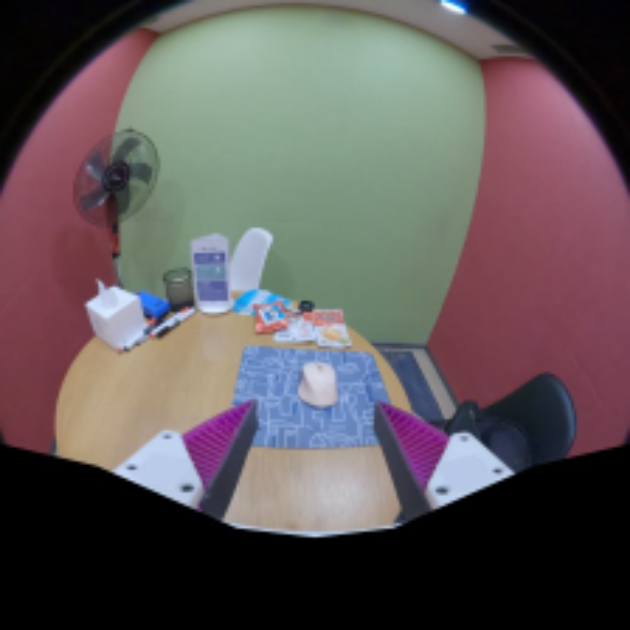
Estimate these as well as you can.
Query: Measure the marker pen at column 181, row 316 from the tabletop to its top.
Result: The marker pen at column 181, row 316 stands 1.6 centimetres high.
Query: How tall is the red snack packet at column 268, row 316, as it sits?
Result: The red snack packet at column 268, row 316 stands 3.0 centimetres high.
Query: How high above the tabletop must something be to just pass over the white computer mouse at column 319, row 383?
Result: The top of the white computer mouse at column 319, row 383 is 4.1 centimetres above the tabletop.
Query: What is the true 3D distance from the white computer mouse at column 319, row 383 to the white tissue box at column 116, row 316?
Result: A straight line from the white computer mouse at column 319, row 383 to the white tissue box at column 116, row 316 would be 47.6 centimetres long.
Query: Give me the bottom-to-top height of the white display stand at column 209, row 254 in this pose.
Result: The white display stand at column 209, row 254 rises 19.0 centimetres from the tabletop.
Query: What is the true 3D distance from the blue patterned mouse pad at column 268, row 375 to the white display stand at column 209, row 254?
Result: Measured point to point, the blue patterned mouse pad at column 268, row 375 and the white display stand at column 209, row 254 are 33.6 centimetres apart.
